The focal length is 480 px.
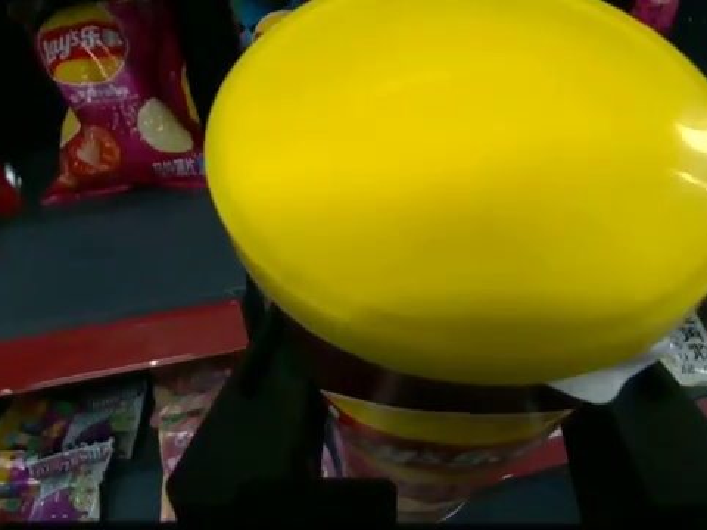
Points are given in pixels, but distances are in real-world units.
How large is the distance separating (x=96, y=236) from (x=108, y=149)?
81 mm

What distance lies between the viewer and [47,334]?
0.365 metres

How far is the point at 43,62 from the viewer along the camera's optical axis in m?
0.468

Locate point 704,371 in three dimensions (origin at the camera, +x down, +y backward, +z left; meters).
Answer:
(0.172, -0.712, -0.567)

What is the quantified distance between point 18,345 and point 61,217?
0.155m

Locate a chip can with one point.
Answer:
[476,184]

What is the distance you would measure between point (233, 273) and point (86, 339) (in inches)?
4.45

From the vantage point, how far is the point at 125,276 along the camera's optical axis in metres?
0.399

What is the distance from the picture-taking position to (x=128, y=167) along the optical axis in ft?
1.542

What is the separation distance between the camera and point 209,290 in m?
0.375

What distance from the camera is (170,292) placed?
37.8 centimetres

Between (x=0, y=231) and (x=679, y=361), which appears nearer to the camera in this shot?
(x=0, y=231)

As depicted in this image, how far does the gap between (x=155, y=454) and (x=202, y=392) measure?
10.6 cm

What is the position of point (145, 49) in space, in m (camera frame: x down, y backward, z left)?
(-0.200, -0.468, 0.191)

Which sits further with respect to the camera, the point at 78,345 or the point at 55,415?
the point at 55,415

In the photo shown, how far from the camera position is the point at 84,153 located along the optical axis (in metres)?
0.460

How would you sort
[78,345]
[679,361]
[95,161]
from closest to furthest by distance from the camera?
[78,345] < [95,161] < [679,361]

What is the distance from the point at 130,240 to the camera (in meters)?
0.436
